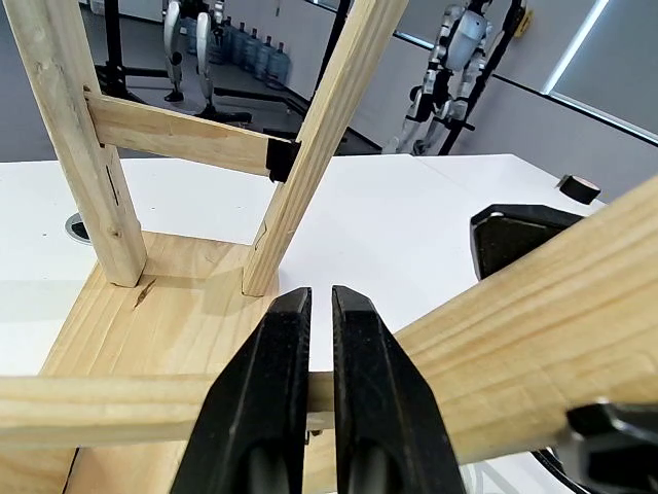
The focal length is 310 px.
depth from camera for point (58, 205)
0.293 metres
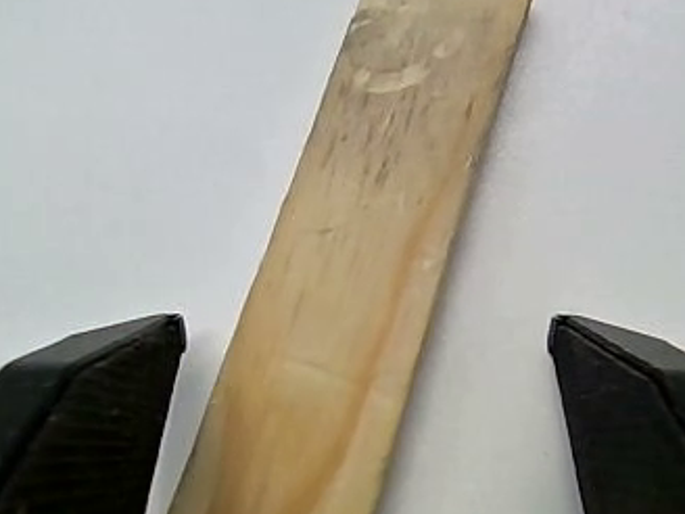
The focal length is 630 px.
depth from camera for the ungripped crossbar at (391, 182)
0.103 metres
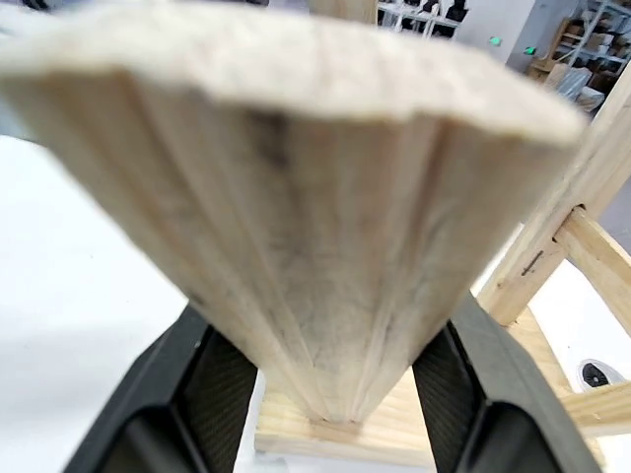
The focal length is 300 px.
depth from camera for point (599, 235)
0.182 metres
